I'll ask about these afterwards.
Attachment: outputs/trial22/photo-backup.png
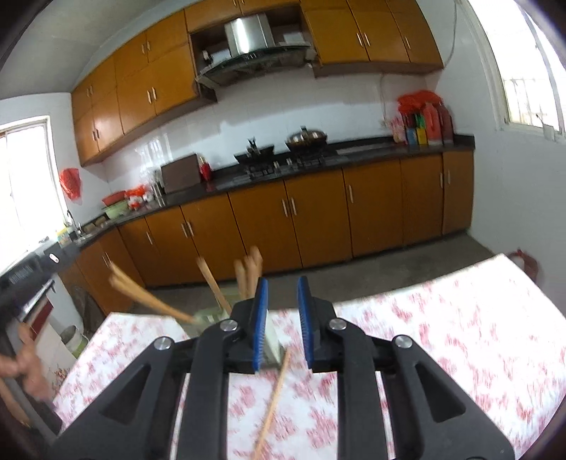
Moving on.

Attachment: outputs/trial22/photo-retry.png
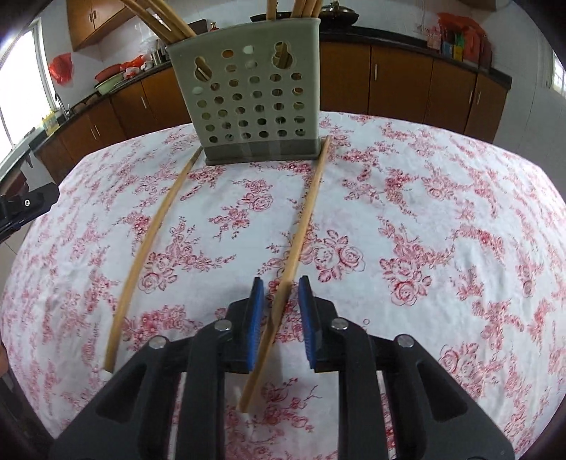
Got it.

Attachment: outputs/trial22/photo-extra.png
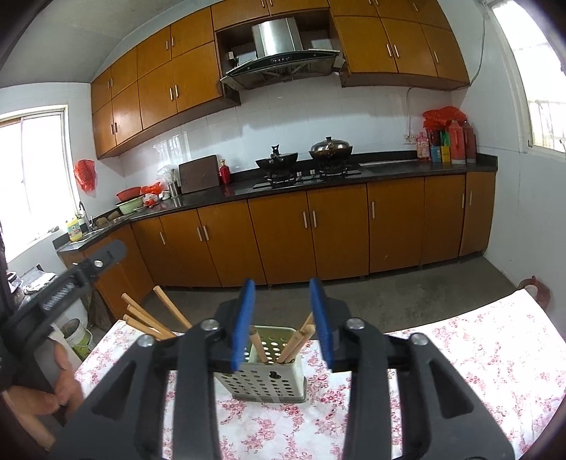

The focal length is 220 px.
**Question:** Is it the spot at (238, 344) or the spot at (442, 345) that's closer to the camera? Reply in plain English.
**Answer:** Between the spot at (238, 344) and the spot at (442, 345), the one that comes first in depth is the spot at (238, 344).

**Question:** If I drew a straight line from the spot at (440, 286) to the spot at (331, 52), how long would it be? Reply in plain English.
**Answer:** The distance separating the spot at (440, 286) and the spot at (331, 52) is roughly 1.73 meters.

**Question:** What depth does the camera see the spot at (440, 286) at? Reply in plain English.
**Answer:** The spot at (440, 286) appears at a camera distance of 1.18 meters.

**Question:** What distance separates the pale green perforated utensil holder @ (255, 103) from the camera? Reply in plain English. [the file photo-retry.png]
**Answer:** The pale green perforated utensil holder @ (255, 103) appears at a camera distance of 0.17 meters.

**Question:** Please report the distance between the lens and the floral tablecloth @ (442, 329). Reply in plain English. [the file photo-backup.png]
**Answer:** Seen from the camera, the floral tablecloth @ (442, 329) lies at a depth of 0.28 meters.

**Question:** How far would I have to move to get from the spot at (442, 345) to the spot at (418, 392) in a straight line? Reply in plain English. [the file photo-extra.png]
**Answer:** In the real scene, the spot at (442, 345) and the spot at (418, 392) are separated by 0.40 meters, point to point.

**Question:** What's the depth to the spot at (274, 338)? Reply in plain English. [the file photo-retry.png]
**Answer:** The distance between the camera and the spot at (274, 338) comes out to 0.11 meters.

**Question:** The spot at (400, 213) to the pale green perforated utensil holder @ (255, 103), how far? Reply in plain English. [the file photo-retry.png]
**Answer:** distance from the spot at (400, 213) to the pale green perforated utensil holder @ (255, 103) is roughly 0.16 meters

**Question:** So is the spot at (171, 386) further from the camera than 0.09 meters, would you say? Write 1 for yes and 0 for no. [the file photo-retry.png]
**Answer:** 0

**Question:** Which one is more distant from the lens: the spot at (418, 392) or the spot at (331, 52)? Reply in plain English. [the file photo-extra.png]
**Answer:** Ranking the spot at (418, 392) and the spot at (331, 52) by depth, the farther comes out as the spot at (331, 52).

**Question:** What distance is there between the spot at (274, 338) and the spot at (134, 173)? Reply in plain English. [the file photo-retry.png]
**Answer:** In the real scene, the spot at (274, 338) and the spot at (134, 173) are separated by 0.28 meters, point to point.

